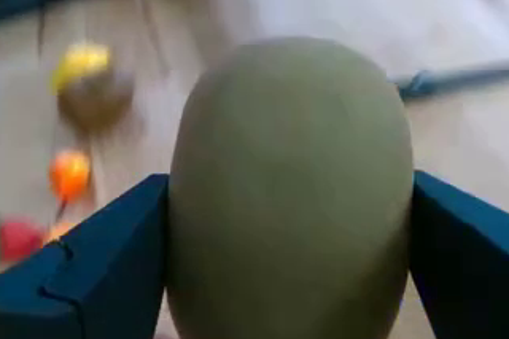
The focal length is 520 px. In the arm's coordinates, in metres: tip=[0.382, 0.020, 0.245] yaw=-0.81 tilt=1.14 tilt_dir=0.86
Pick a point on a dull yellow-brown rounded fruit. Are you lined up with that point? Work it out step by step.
Dull yellow-brown rounded fruit: at (291, 172)
Where the gripper would land if it went straight down: (293, 190)
Gap right in the image ≈ 0.002 m
Gap up in the image ≈ -0.011 m (as if seen from straight overhead; perspective puts the point's pixel above the landing spot)
Image right, in the arm's axes = (cos(yaw), sin(yaw)) = (cos(-0.81), sin(-0.81)) = (0.689, -0.724)
Image up, in the arm's axes = (-sin(yaw), cos(yaw)) = (0.724, 0.689)
Move = gap right · image right + gap up · image up = 0.002 · (0.689, -0.724) + (-0.011) · (0.724, 0.689) = (-0.007, -0.009) m
New position = tip + move = (0.382, 0.020) + (-0.007, -0.009) = (0.375, 0.011) m
Length of the move = √((-0.007)² + (-0.009)²) = 0.011 m
Lined up (within 0.02 m)? 0.011 < 0.02, so yes
